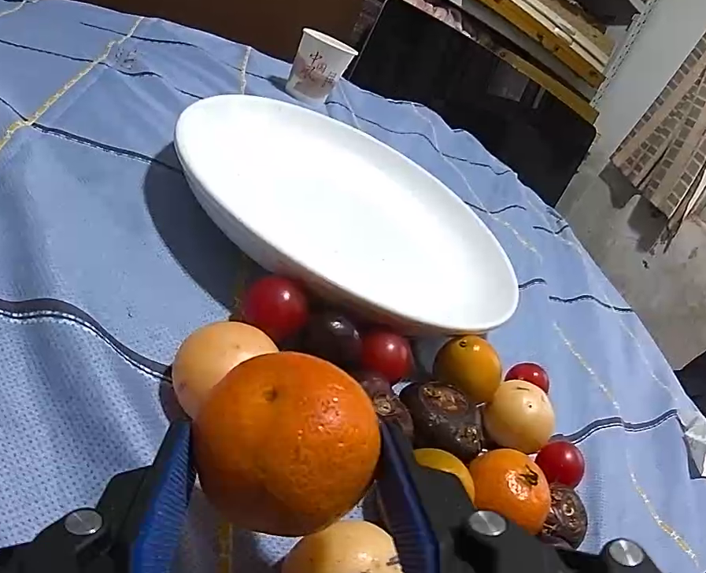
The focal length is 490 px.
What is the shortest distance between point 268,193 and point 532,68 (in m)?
1.549

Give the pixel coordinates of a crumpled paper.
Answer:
(704, 447)

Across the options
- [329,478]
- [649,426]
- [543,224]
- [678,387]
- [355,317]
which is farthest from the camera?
[543,224]

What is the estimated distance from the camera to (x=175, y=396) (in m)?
0.161

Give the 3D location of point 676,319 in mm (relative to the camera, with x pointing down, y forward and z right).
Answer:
(90, 1355, 1091)

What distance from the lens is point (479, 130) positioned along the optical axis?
1.543 metres

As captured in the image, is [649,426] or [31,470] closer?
[31,470]

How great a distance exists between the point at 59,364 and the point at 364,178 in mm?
312

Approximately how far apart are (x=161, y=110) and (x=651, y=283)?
1.646 metres

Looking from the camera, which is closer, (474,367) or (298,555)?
(298,555)

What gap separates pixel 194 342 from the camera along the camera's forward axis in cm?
16.5

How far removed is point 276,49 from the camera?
127.6 centimetres

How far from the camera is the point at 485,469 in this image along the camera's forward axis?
185 millimetres

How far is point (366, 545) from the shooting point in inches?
5.09

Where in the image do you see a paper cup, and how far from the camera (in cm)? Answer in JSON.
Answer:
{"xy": [320, 65], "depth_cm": 53.4}

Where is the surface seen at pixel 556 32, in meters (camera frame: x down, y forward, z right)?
(-0.884, 1.427, 0.742)

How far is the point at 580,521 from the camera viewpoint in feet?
0.662

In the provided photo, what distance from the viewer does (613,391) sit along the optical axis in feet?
1.209

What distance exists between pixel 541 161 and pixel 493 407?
1.673 m

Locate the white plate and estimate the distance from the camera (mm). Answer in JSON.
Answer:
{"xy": [346, 211], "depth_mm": 351}
